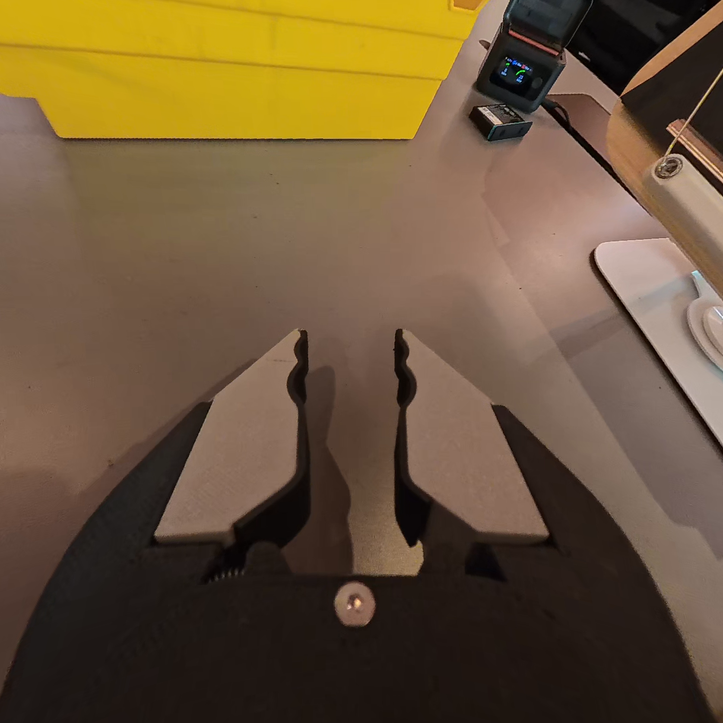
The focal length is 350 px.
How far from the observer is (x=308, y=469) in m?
0.08

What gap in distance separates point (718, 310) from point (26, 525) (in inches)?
18.45

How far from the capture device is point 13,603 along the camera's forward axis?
0.12 metres

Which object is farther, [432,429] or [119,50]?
[119,50]

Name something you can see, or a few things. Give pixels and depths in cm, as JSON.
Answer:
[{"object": "lit screen", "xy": [515, 73], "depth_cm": 37.3}, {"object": "small black battery", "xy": [499, 123], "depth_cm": 35.2}]

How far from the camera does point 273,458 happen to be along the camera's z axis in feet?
0.25

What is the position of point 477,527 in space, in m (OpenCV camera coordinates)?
(0.021, 0.031, 0.064)

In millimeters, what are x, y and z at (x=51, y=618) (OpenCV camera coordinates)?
(-46, 38, 50)

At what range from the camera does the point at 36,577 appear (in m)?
0.12

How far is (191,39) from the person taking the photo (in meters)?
0.20

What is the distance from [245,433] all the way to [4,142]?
267 millimetres

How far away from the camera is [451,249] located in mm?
266

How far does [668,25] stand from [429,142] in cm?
193.5

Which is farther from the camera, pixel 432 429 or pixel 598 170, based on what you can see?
pixel 598 170

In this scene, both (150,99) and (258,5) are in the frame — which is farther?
(150,99)

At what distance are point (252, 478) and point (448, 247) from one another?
0.788 ft

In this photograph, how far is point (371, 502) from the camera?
0.549 ft

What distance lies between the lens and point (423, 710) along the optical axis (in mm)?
40
